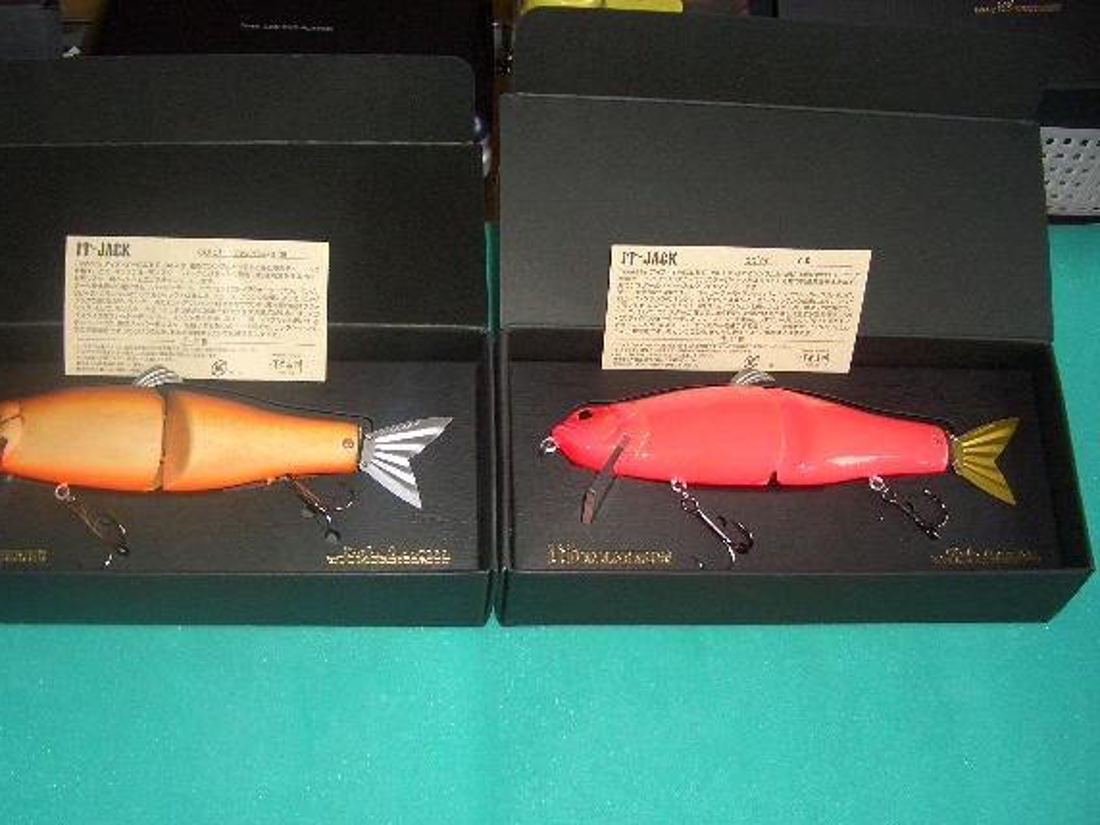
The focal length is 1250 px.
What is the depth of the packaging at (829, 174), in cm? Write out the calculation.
Opposite edges: (771, 19), (771, 624)
True span ≈ 24.8 cm
Span in the image = 624 − 19 = 605 px
Depth = focal length × true span ÷ span in the image = 1250 × 24.8 ÷ 605 = 51.2 cm
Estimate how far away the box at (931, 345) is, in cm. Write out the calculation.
Opposite edges: (793, 22), (793, 623)
True span ≈ 24.5 cm
Span in the image = 623 − 22 = 601 px
Depth = focal length × true span ÷ span in the image = 1250 × 24.5 ÷ 601 = 51.0 cm
